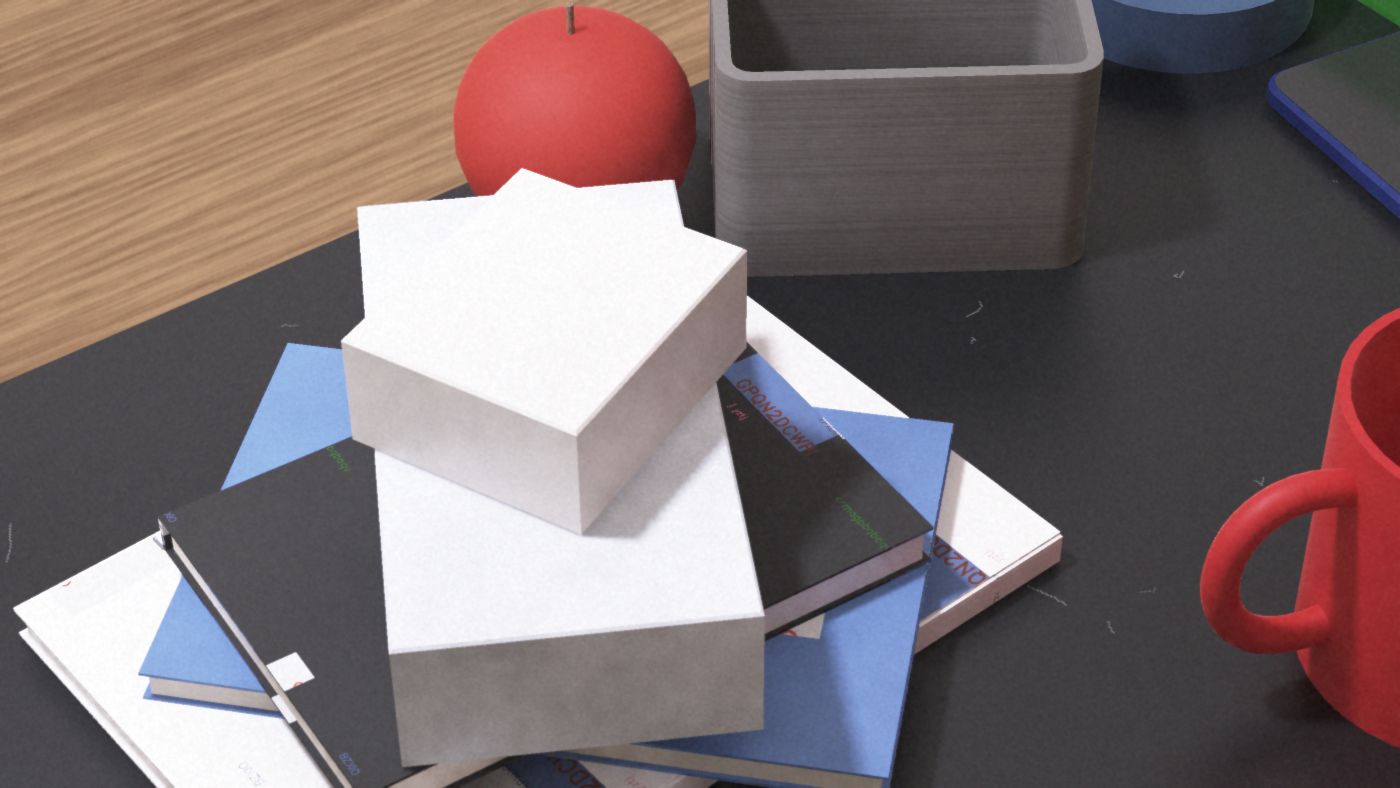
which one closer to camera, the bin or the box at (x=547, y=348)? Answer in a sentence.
The nearer to the camera, of the bin and the box at (x=547, y=348), is the box.

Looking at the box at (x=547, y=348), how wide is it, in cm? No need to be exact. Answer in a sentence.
A grasp on the box at (x=547, y=348) requires a jaw opening of about 8 centimeters.

